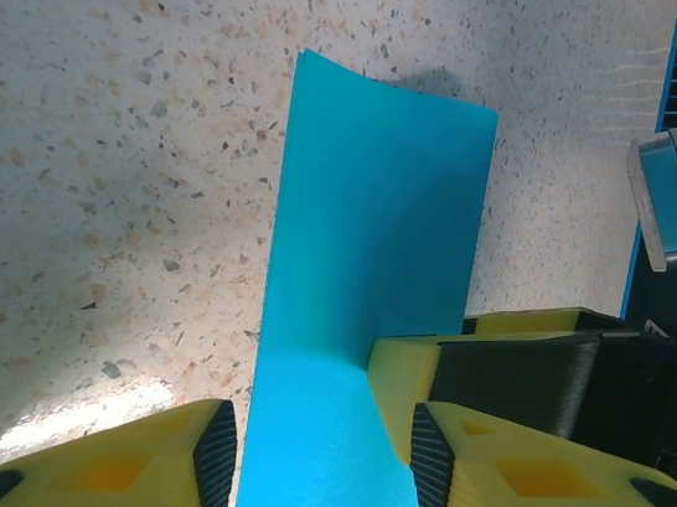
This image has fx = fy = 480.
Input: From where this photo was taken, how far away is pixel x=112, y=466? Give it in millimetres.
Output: approx. 69 mm
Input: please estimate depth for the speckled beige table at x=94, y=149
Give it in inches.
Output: approx. 3.7 in
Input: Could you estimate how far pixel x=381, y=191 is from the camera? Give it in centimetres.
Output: approx. 16.4 cm
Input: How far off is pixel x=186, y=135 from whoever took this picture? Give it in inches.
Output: approx. 4.3 in
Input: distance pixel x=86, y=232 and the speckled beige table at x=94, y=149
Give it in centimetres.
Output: approx. 1.7 cm
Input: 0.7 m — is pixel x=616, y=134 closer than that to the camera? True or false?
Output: true
